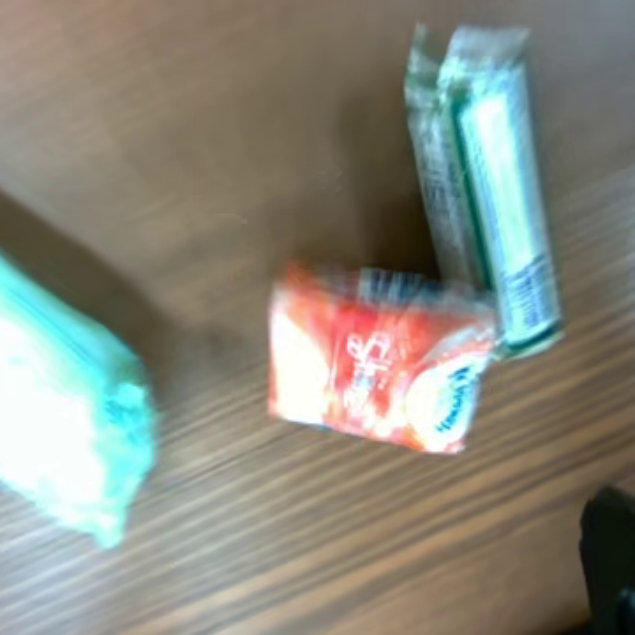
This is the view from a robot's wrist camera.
- Shift the hand to face the green packet located at x=466, y=78: how much over and up or down?
- Right by 5.1 cm, up by 6.2 cm
- Determine if the end effector, advanced 6 cm along its pointing direction, would still be short of the green packet located at x=466, y=78.
- Yes
